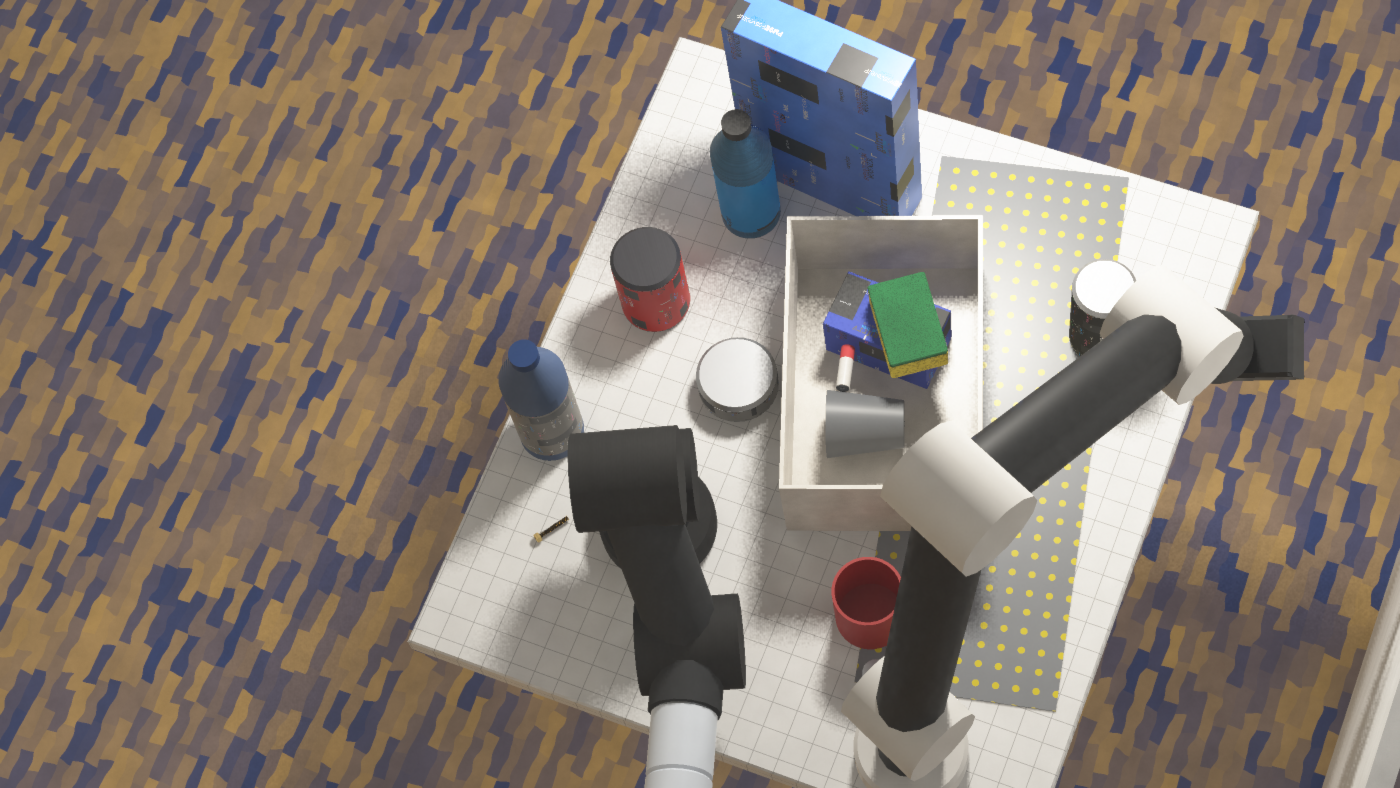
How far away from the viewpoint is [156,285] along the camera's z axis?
4048mm

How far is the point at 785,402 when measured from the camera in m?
2.821

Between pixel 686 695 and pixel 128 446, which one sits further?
pixel 128 446

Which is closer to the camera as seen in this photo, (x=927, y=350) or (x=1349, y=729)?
(x=927, y=350)

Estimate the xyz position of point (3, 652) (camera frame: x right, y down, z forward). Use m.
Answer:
(-0.951, 0.353, 3.848)

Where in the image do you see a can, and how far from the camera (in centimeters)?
(650, 279), 290.2 centimeters

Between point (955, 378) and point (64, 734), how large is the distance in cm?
148.8

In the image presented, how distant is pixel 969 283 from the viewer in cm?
298.2

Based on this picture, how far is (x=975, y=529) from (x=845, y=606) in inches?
25.06

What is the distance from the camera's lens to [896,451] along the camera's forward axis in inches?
114.77

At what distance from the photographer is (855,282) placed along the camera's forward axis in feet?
9.580

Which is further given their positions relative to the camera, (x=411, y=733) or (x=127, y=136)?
(x=127, y=136)

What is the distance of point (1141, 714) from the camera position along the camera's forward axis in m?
3.665

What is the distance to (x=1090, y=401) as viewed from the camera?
237.0 cm

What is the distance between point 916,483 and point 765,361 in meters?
0.699

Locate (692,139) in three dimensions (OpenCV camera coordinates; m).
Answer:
(-0.008, -0.279, 3.086)

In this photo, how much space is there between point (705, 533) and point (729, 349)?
20.5cm

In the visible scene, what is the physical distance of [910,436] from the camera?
2920mm
